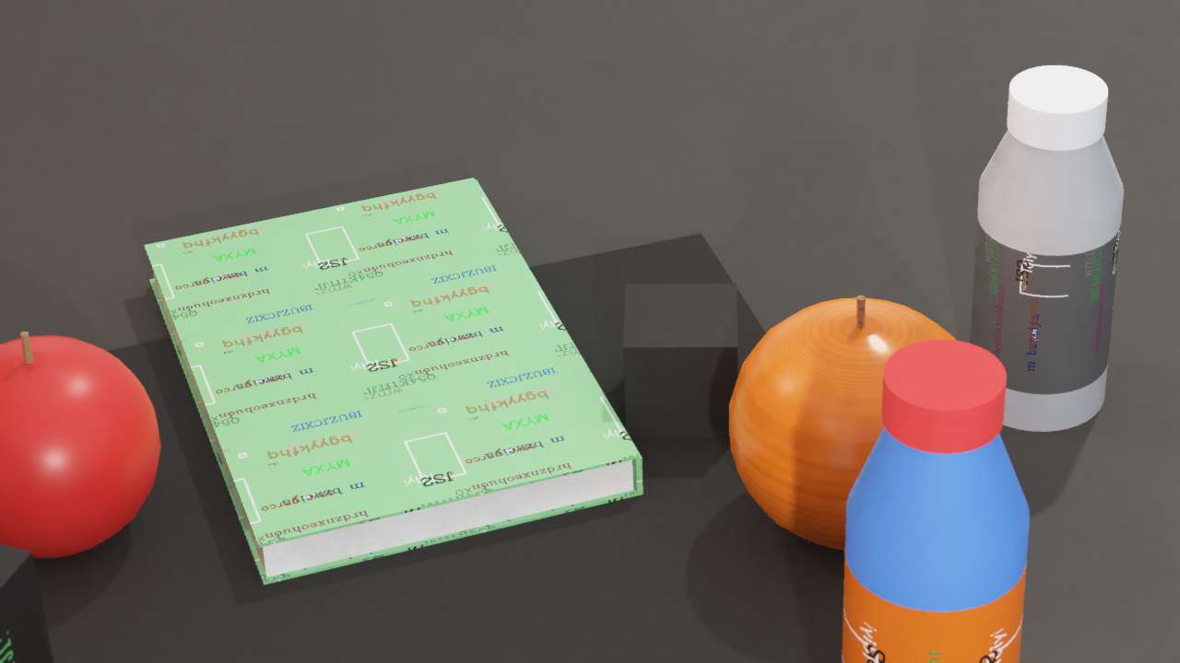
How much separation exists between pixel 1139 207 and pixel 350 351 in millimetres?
298

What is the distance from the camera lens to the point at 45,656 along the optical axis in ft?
1.921

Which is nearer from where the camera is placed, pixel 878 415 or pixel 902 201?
pixel 878 415

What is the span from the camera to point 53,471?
0.794 meters

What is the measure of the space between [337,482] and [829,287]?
8.12 inches

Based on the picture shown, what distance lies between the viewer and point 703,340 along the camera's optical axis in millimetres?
854

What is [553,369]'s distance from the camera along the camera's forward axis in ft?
2.884

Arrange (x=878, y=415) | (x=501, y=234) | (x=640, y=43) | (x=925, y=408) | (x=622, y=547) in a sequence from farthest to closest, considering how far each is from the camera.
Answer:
(x=640, y=43)
(x=501, y=234)
(x=622, y=547)
(x=878, y=415)
(x=925, y=408)

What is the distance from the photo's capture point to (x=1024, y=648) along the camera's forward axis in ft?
2.580

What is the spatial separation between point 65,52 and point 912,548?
1.828ft

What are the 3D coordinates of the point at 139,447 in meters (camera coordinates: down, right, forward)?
(0.035, -0.136, 0.812)

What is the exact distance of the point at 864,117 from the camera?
104.1 centimetres

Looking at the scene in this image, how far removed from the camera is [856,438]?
2.550 ft

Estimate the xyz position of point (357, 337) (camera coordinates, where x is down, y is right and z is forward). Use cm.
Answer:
(0.2, -7.8, 89.8)

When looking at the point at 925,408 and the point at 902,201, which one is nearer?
the point at 925,408

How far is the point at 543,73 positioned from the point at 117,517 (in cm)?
33.3

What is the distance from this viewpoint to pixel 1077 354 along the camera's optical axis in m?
0.857
